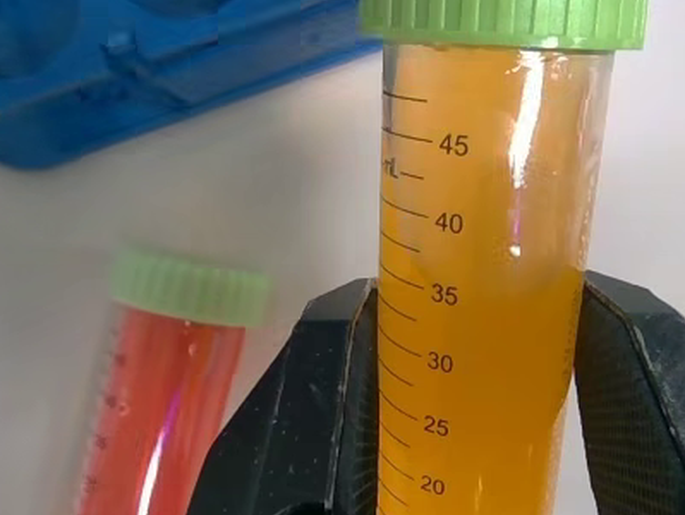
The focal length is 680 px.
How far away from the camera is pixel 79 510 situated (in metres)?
0.155

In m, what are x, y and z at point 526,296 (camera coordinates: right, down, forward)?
(0.023, 0.005, 0.082)

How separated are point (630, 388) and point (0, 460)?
163mm

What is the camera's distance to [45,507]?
0.178m

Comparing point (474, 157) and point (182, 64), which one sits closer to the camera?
point (474, 157)

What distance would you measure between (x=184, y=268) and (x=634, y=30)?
115 millimetres

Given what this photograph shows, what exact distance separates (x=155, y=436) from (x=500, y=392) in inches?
3.79

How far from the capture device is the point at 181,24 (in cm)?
14.0

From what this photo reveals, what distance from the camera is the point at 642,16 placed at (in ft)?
0.251

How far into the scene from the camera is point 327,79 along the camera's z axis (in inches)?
6.94

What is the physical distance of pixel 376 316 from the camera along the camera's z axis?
96 millimetres

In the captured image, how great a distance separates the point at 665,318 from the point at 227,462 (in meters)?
0.050

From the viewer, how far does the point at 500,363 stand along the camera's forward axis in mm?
85

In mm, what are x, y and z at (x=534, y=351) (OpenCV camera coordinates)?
(25, 12, 85)

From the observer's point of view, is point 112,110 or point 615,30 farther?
point 112,110

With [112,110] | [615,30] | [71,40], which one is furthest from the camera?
[112,110]

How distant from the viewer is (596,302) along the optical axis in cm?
8.5

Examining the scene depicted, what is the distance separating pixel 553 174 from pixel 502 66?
14 mm

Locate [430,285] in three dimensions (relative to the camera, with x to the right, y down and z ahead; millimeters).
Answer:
(11, 3, 84)

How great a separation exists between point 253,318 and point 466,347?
92mm

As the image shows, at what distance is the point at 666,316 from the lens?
0.246 feet

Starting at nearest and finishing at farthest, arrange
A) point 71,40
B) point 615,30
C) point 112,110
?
point 615,30 → point 71,40 → point 112,110

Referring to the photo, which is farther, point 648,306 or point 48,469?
point 48,469
